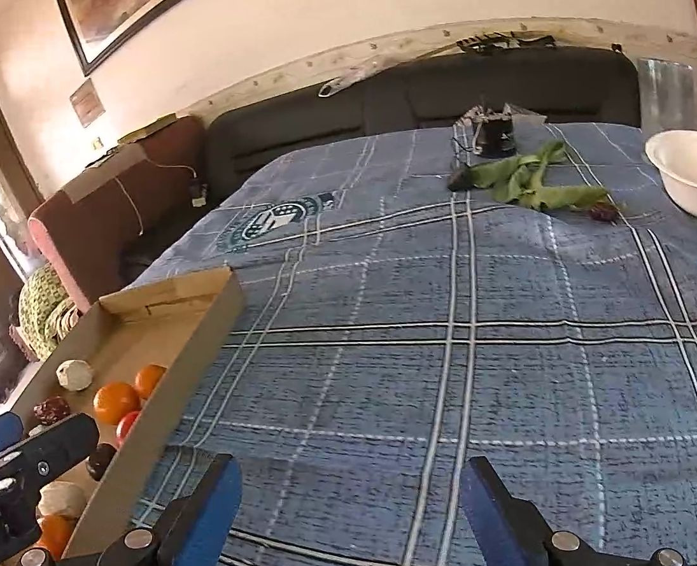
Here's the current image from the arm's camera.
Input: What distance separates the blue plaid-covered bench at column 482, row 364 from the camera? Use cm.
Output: 21.0
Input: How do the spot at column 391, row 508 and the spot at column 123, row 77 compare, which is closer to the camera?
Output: spot at column 391, row 508
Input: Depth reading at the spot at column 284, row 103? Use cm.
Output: 145.1
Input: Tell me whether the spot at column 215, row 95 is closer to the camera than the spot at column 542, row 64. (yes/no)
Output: no
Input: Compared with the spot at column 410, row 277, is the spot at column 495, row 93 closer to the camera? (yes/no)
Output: no
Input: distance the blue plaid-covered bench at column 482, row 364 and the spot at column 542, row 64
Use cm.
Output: 124.7
